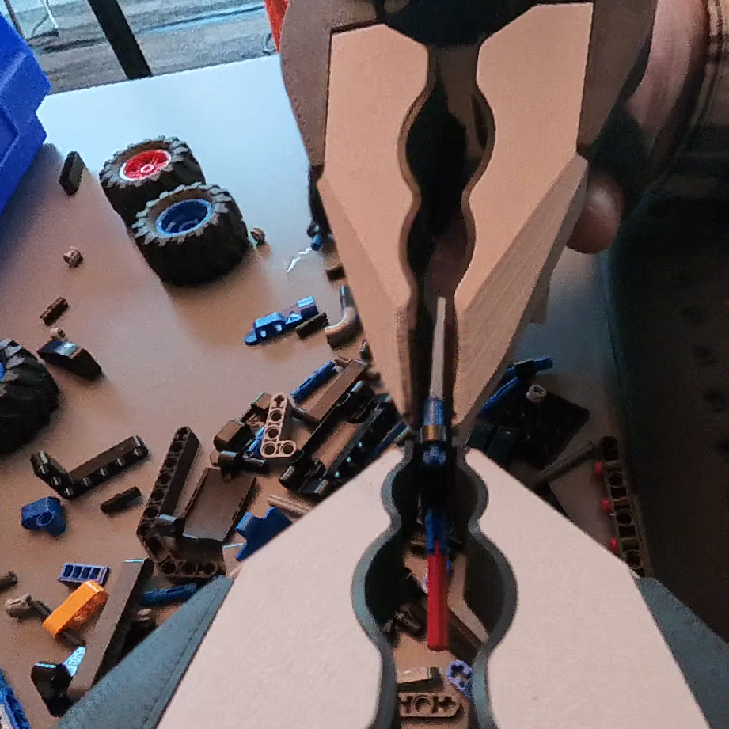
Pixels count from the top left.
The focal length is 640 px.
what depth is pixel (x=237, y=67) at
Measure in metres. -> 0.546 metres
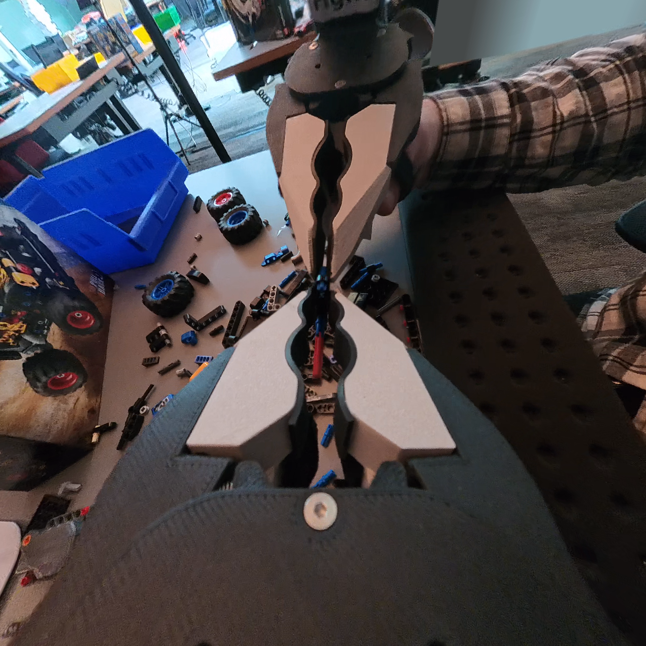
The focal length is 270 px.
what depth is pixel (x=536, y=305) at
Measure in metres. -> 0.191 metres
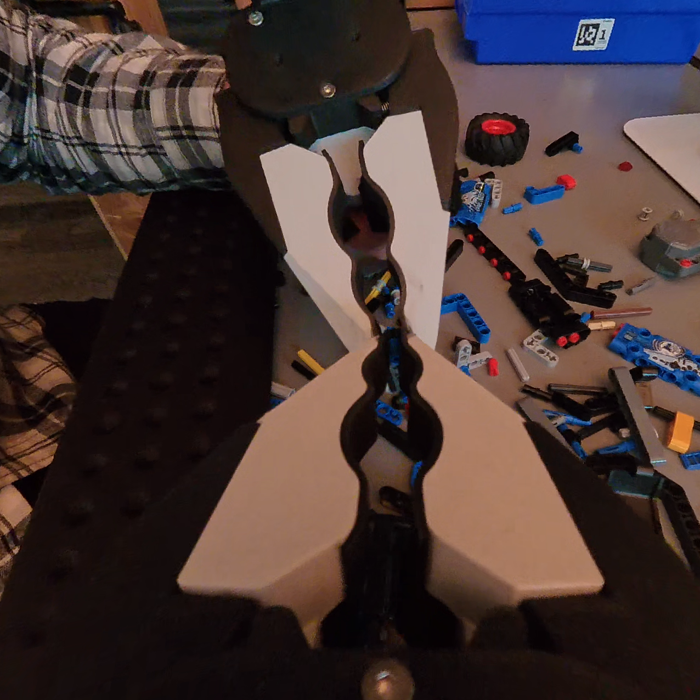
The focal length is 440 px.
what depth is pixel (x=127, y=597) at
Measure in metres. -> 0.063 metres
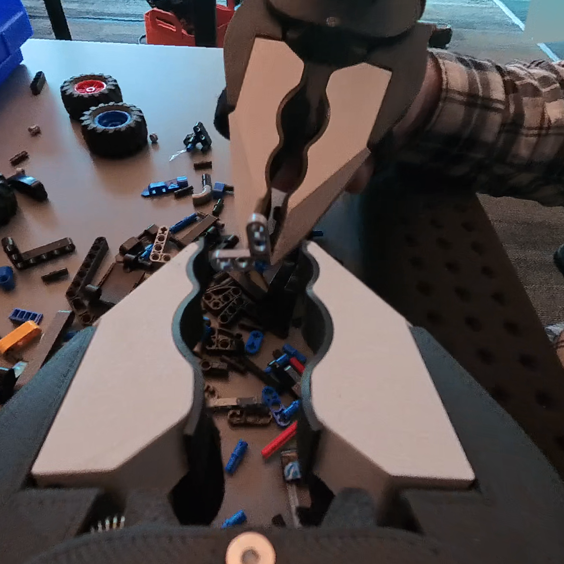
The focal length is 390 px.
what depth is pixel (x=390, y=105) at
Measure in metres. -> 0.172 metres
